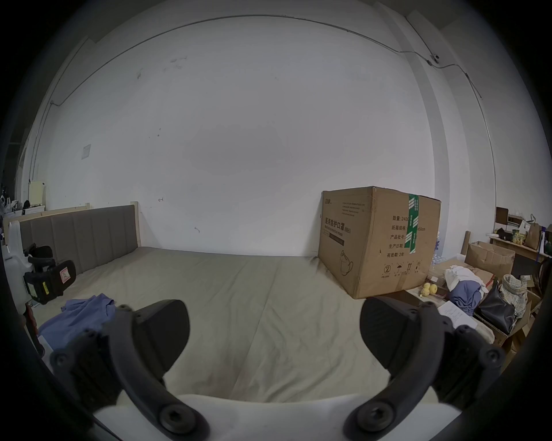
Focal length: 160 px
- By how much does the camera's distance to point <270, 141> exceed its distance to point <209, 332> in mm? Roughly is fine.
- 685 millimeters
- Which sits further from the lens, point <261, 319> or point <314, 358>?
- point <261, 319>
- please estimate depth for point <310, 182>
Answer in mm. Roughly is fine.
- 1152 millimeters
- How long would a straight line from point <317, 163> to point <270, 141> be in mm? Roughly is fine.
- 379 millimeters
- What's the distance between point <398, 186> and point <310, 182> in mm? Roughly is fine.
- 884 millimeters
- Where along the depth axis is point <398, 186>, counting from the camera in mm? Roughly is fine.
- 1208 millimeters
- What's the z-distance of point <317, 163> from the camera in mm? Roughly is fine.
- 1134 millimeters
